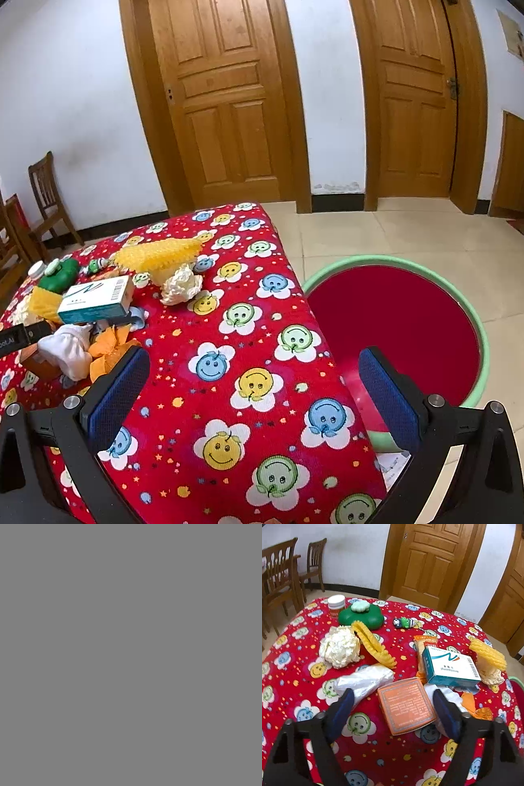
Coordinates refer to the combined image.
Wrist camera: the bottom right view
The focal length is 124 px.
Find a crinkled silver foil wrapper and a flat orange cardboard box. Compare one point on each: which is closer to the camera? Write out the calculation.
Crinkled silver foil wrapper: pixel (365, 680), depth ≈ 13.6 cm
Flat orange cardboard box: pixel (406, 706), depth ≈ 10.6 cm
Compare the depths: 10.6 < 13.6
Closer to the camera: flat orange cardboard box
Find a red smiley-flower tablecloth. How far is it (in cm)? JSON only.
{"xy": [295, 685], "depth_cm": 13.4}
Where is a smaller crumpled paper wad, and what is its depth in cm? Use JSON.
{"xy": [492, 675], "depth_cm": 17.1}
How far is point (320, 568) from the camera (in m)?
1.207
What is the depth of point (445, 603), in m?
1.450
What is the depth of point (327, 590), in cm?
157.9
